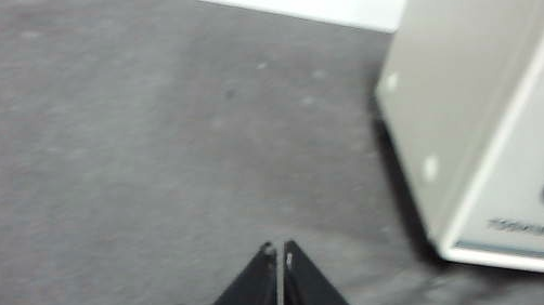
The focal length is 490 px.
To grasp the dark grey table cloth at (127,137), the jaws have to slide left.
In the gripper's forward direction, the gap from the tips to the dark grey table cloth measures twenty-four centimetres.
